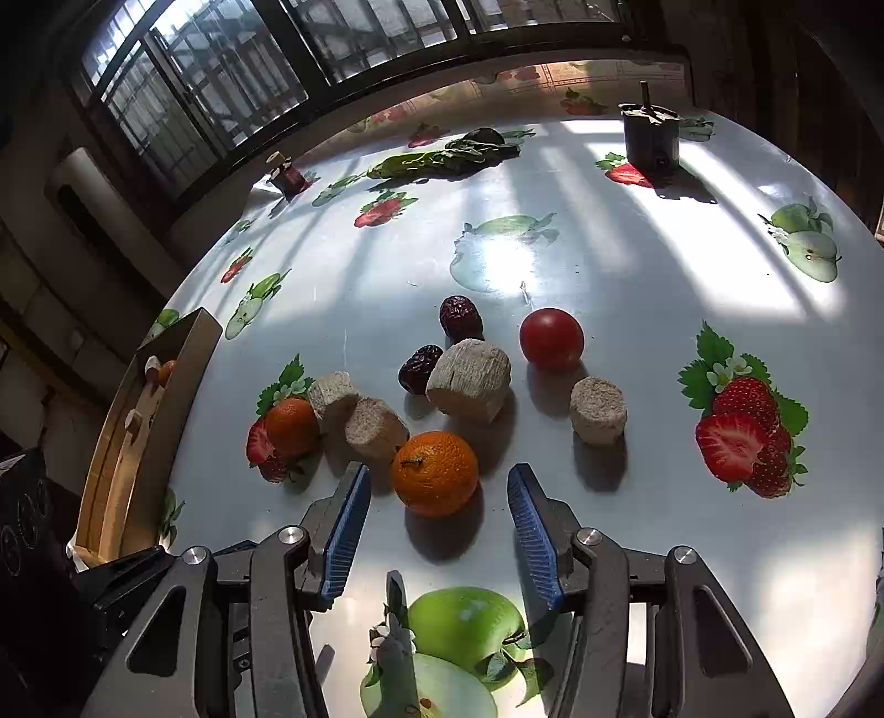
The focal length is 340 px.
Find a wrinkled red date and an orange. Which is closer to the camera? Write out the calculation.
Wrinkled red date: at (458, 315), depth ≈ 17.9 cm
Orange: at (434, 472), depth ≈ 12.4 cm
Depths: 12.4 < 17.9
Closer: orange
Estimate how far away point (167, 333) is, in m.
0.33
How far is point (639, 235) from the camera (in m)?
0.19
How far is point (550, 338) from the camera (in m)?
0.14
